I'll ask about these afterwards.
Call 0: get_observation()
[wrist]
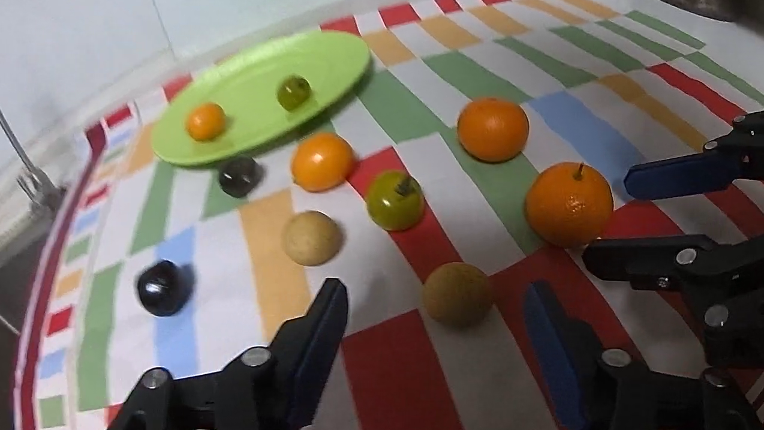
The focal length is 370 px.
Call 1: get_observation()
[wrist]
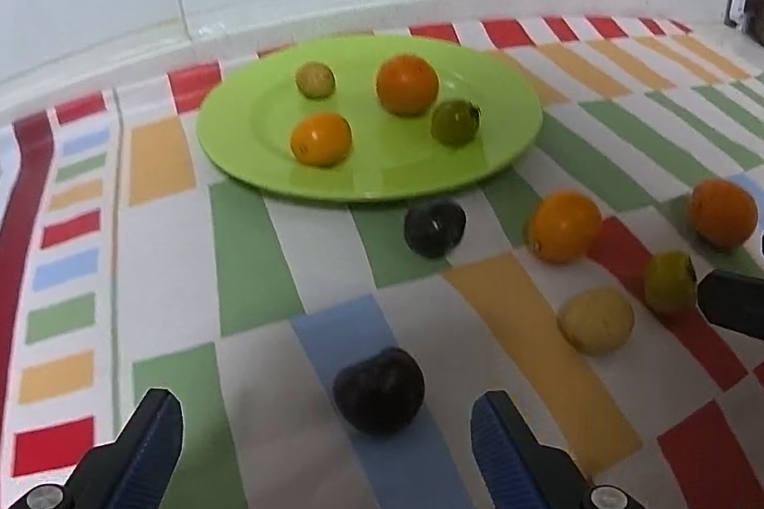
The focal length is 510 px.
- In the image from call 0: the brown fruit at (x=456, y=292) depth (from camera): 13 cm.
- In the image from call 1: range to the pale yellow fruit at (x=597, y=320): 17 cm.
